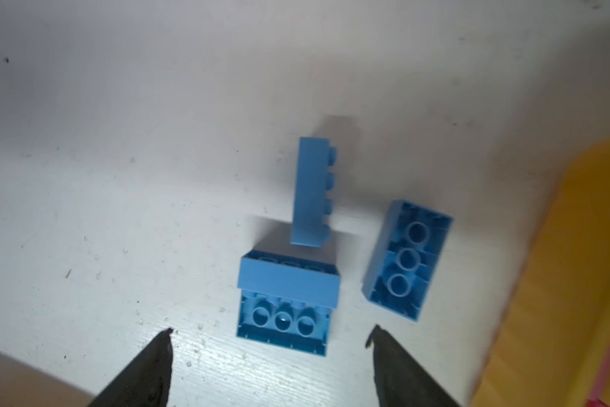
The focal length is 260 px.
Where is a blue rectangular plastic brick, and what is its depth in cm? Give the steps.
Location: (412, 238)
Edge pixels: (387, 308), (423, 207)
Size in the image = √((423 - 387)² + (308 - 207)²) = 107 px
True size ≈ 6.4 cm
Distance from the camera = focal length · true size / size in the image = 260 · 6.4 / 107 = 15.6 cm
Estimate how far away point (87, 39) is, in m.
0.221
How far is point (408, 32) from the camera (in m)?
0.183
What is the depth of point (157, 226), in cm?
20.5
